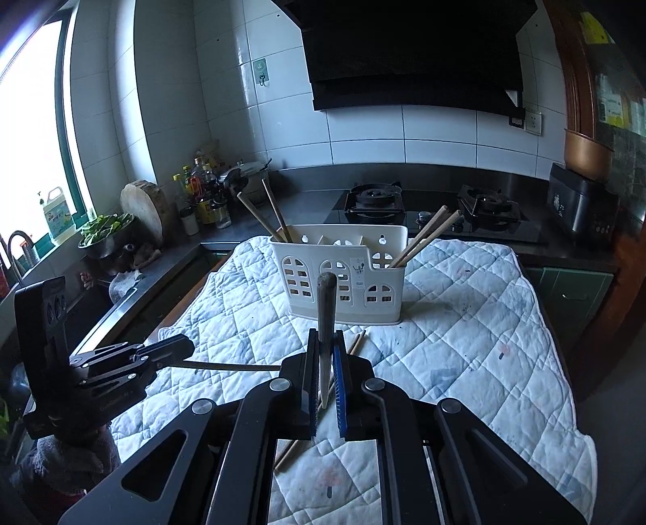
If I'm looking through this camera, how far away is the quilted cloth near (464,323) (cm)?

35.1 cm.

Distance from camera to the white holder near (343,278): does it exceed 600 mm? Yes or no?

No.

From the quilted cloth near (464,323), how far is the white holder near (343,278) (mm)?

214 mm.

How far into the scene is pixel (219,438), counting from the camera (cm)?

6.2 cm.

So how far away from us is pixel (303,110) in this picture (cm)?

94.1 cm.

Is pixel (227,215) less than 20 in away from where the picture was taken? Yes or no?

No.

